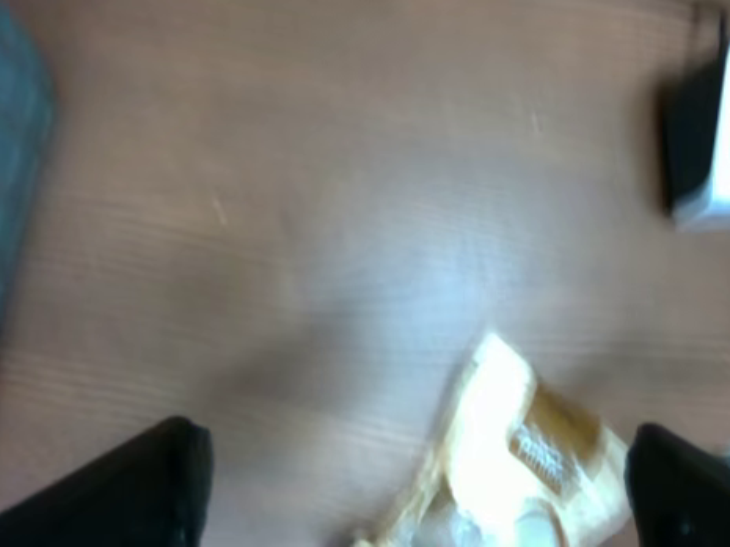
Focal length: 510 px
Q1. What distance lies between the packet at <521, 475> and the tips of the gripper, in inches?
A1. roughly 11.0 inches

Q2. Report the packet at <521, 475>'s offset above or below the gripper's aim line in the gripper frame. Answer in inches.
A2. down by 8.1 inches

